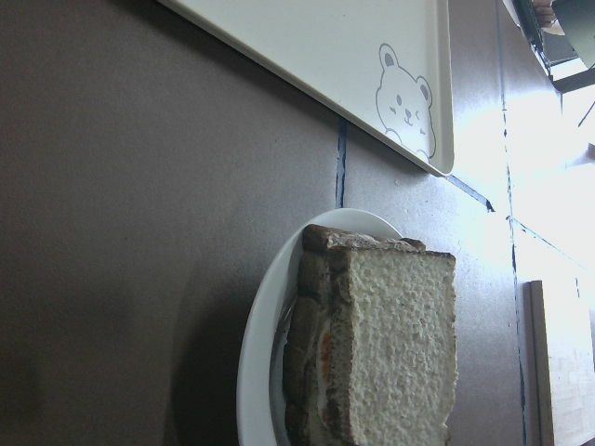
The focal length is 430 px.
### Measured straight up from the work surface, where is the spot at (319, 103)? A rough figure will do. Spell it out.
zero centimetres

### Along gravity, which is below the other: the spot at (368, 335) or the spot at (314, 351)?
the spot at (314, 351)

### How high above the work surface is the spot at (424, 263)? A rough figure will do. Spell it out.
seven centimetres

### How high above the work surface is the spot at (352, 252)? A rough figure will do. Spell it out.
seven centimetres

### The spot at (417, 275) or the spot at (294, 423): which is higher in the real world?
the spot at (417, 275)

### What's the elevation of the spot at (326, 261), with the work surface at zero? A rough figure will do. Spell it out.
five centimetres

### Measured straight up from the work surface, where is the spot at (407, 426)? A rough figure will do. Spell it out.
six centimetres

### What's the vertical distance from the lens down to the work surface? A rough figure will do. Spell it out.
nineteen centimetres

